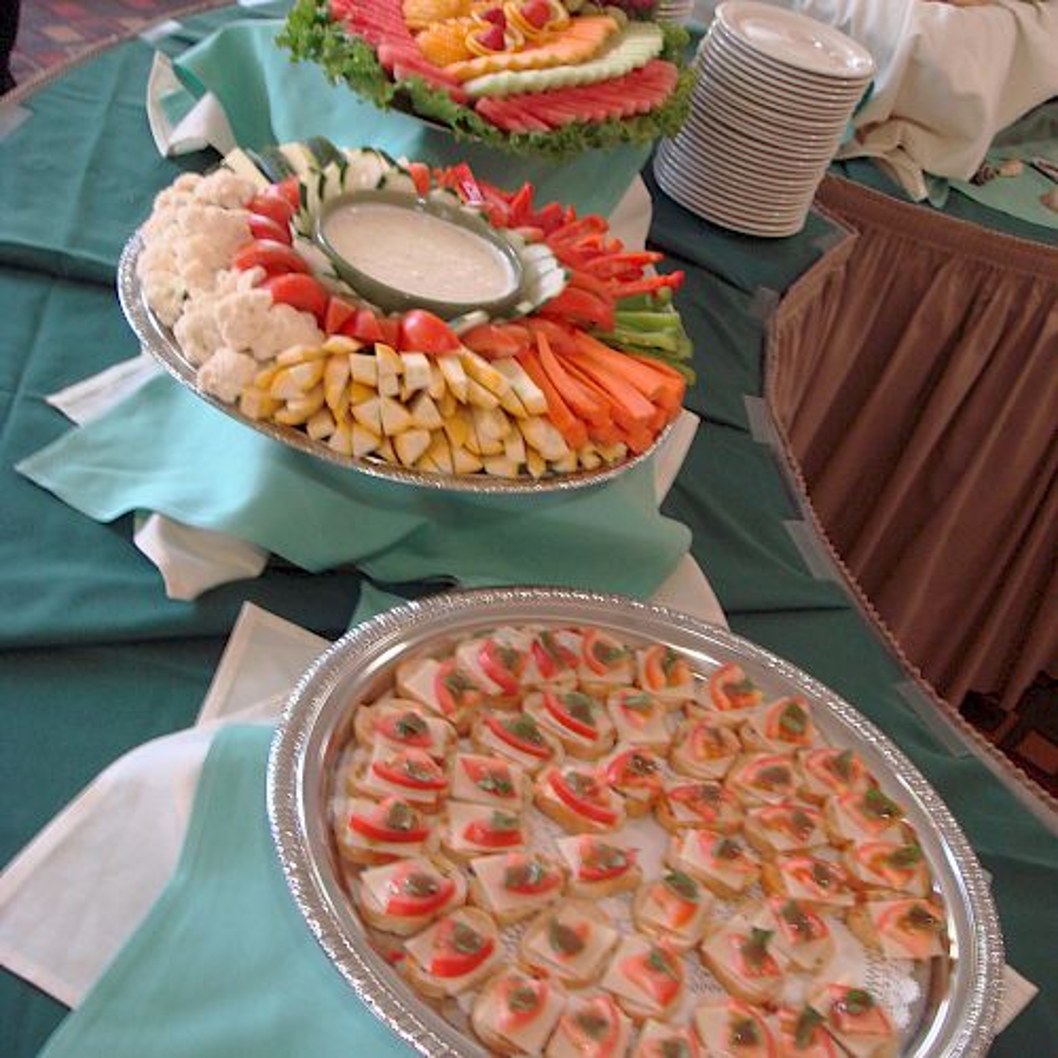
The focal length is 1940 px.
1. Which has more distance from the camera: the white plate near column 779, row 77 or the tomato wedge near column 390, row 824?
white plate
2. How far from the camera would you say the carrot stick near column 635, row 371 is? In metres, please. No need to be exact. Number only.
1.4
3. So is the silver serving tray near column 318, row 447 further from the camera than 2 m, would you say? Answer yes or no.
No
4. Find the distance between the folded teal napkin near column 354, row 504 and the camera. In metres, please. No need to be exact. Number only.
1.3
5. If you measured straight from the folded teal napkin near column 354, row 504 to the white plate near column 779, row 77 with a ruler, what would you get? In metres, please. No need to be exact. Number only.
0.8
